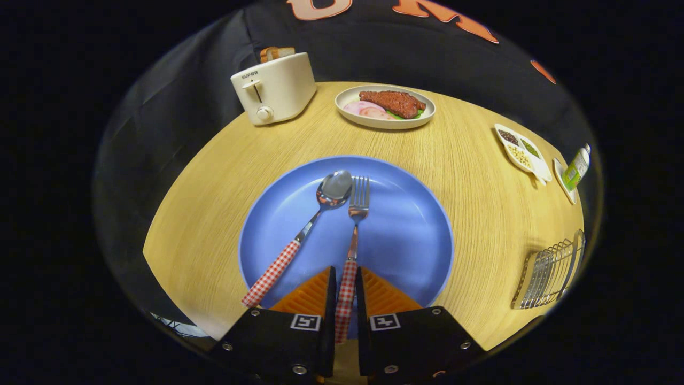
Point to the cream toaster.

<276, 88>

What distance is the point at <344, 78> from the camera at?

53.4 cm

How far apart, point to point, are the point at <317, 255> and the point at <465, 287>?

16.3 cm

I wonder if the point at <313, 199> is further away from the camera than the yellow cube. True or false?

yellow cube not visible

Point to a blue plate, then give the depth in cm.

<411, 240>, 16.3 cm

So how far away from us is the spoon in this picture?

18.3 cm

